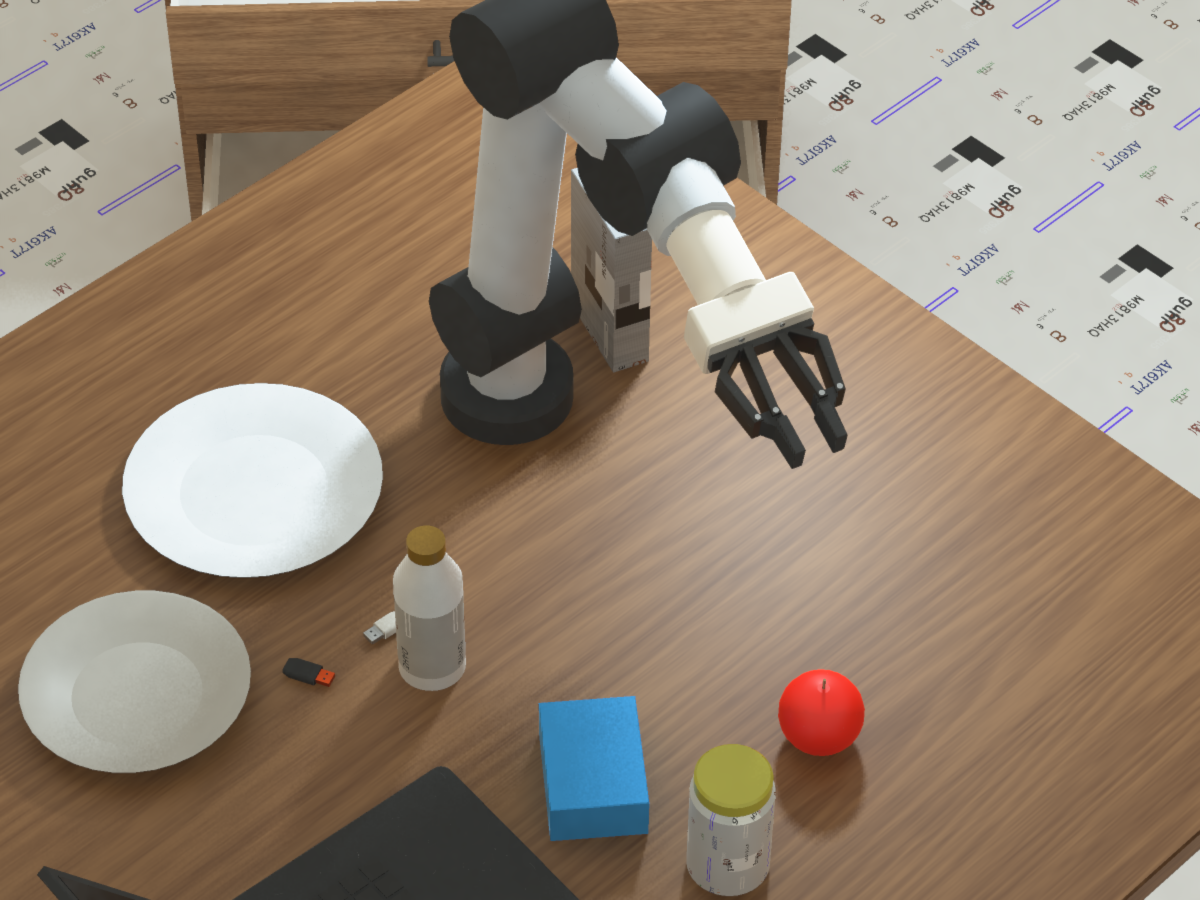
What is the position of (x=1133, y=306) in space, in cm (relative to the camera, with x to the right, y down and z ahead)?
(65.0, -17.5, 389.3)

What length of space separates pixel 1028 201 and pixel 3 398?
1.662 m

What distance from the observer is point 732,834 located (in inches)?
92.65

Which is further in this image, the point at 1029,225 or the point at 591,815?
the point at 1029,225

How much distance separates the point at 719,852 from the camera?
2.373m

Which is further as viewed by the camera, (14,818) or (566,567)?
(566,567)

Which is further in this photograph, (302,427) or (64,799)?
(302,427)

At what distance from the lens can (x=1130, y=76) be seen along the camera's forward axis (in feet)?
13.707

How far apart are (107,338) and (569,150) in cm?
47.5

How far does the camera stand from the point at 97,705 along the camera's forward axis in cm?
253.2

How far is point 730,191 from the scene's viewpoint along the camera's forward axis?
9.654ft

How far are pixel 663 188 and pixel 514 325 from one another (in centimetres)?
25.3

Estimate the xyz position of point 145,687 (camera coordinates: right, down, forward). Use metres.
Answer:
(-0.362, 0.189, 2.545)

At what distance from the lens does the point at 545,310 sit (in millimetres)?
2650

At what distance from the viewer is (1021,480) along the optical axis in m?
2.705

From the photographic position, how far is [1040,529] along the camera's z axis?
266.8 centimetres

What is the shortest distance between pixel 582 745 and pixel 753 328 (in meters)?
0.352
